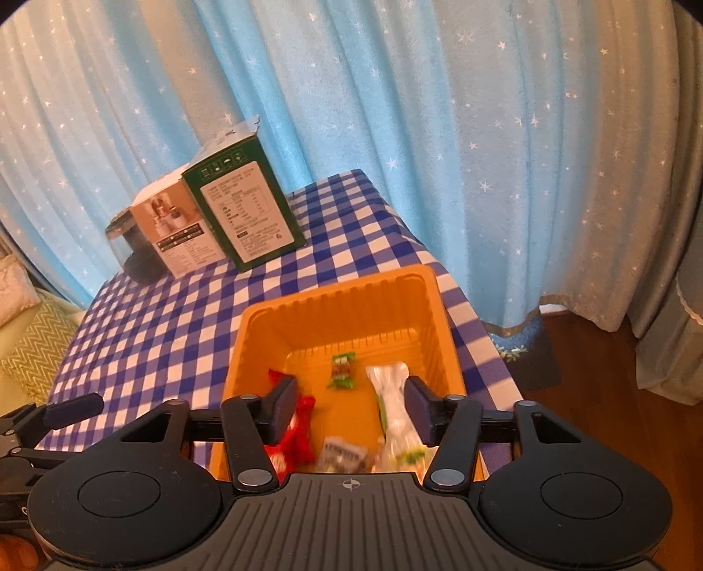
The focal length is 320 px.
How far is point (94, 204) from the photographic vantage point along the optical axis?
0.83 m

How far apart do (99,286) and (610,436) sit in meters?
2.03

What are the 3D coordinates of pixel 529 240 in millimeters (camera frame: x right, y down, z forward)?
(508, -180, 827)

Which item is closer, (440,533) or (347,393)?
(440,533)

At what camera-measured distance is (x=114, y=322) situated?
0.58m

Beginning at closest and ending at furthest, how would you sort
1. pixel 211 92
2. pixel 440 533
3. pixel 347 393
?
pixel 440 533 < pixel 347 393 < pixel 211 92

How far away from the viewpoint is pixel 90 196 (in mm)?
807

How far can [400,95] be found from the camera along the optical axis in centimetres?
62.6

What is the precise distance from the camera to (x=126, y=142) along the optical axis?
2.231 feet

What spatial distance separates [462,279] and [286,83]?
742 millimetres

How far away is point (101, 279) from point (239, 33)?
3.546 ft

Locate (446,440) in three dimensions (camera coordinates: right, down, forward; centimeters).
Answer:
(2.3, 3.2, 7.1)

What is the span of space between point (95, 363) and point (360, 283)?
55.2 cm

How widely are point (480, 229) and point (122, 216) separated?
0.88 meters

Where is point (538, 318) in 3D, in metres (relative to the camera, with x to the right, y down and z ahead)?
(0.745, 0.056, 1.153)

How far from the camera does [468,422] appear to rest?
0.08 m

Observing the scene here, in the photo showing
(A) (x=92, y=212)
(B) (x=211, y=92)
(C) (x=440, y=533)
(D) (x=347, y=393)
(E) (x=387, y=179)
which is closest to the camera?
(C) (x=440, y=533)

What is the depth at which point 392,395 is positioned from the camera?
0.28 m

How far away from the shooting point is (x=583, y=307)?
1031 mm

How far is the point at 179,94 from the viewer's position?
0.54 metres

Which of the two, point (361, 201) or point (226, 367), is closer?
point (226, 367)

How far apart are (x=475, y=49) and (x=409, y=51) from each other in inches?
5.54
